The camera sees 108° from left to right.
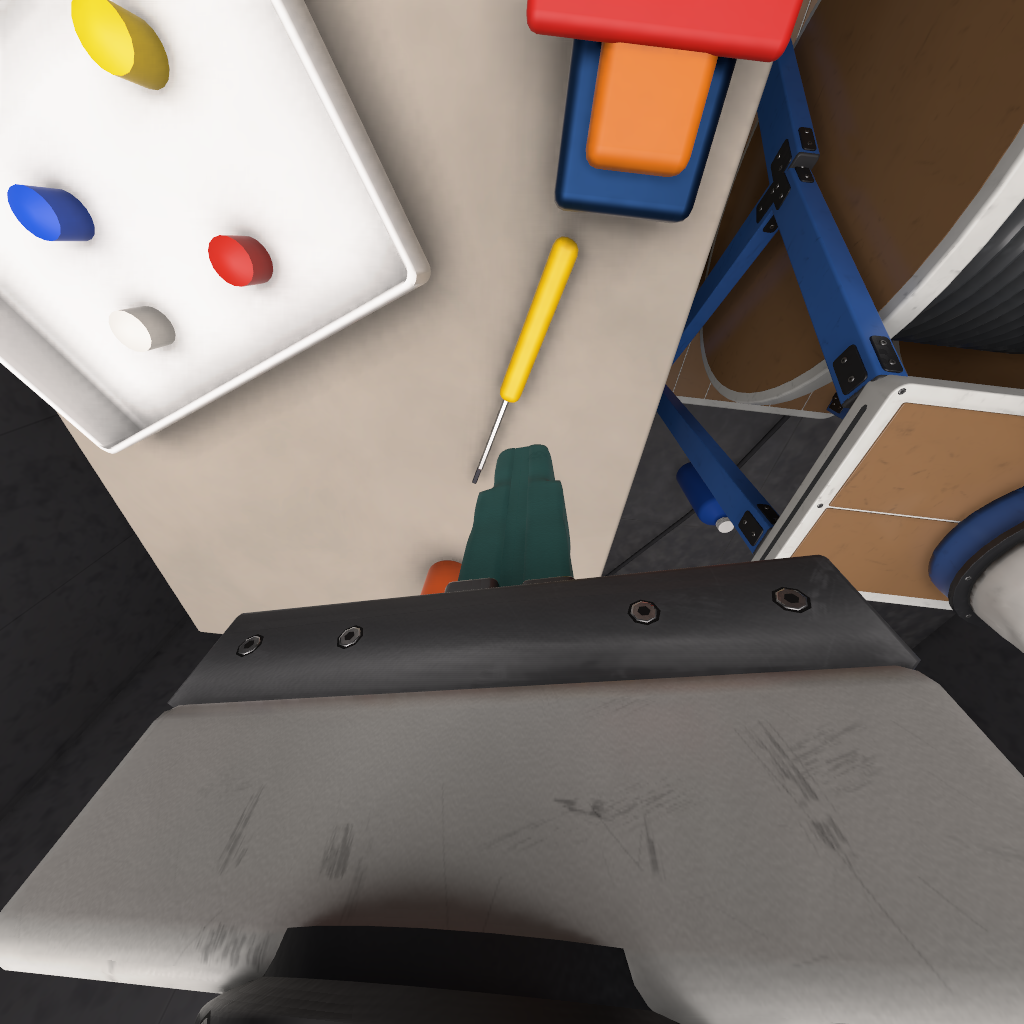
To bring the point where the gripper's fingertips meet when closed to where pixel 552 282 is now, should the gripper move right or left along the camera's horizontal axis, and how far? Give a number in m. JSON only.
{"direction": "right", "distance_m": 0.024}

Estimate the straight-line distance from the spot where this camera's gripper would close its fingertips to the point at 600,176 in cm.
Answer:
20.9

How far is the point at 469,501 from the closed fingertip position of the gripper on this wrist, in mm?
284

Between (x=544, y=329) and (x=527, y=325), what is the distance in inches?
0.56

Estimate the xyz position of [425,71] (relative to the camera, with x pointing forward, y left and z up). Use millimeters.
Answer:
(237, 55, 280)

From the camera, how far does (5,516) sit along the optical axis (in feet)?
3.50

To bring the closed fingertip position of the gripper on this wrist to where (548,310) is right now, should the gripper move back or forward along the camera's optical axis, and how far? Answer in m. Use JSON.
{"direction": "forward", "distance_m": 0.141}

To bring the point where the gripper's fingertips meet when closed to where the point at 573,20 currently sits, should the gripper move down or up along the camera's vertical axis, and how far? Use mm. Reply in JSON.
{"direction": "up", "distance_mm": 220}

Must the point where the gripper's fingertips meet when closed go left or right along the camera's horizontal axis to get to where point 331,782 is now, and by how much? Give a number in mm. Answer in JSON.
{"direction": "left", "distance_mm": 29}

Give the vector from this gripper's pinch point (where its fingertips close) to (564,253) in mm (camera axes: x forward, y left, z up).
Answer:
(118, -32, 170)

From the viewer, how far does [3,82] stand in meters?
0.25

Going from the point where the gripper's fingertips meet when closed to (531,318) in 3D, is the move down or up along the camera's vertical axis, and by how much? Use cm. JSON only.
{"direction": "up", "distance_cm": 13.6}

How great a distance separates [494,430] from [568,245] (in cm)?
15.7

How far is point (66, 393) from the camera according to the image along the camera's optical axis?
1.124ft

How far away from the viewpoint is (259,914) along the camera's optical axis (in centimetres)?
3.8

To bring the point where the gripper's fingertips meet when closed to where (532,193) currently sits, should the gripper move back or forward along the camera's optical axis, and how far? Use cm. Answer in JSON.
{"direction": "forward", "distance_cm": 11.7}

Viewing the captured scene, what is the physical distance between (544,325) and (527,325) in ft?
0.04

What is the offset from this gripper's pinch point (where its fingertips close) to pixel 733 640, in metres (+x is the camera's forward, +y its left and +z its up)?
(-0.100, -0.024, -0.035)

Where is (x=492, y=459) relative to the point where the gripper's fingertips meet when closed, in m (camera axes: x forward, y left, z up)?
(0.245, 0.027, 0.038)

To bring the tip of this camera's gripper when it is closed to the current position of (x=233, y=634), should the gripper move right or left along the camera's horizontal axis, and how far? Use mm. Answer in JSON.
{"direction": "left", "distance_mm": 61}
